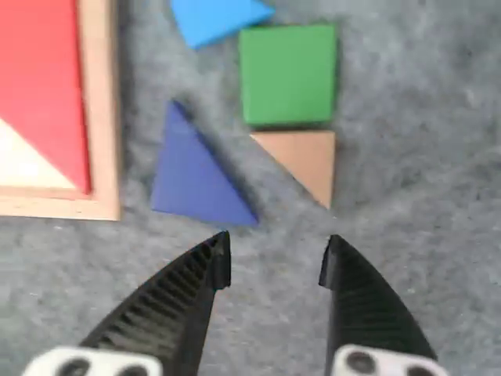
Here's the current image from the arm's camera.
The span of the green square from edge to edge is 3.5 cm.
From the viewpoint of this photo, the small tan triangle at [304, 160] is 14.5 cm away.
